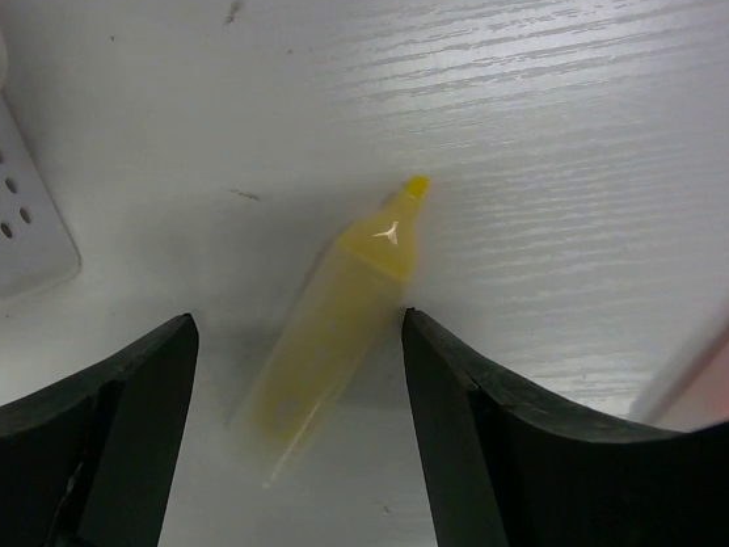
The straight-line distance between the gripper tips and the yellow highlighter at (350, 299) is 17 mm.
